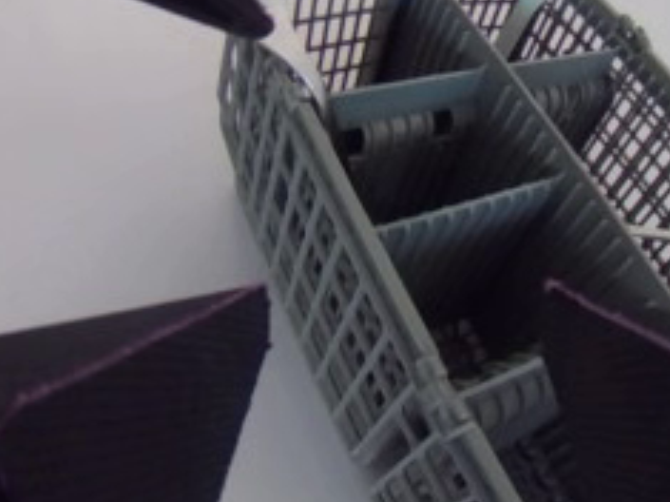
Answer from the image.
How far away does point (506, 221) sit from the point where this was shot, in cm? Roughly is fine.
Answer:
20 cm
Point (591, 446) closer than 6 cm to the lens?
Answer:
no
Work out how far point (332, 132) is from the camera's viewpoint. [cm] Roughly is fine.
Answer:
21 cm
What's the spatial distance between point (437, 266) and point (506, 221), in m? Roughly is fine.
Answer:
0.03 m
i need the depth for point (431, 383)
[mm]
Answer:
151 mm
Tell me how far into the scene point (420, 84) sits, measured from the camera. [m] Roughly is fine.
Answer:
0.21 m
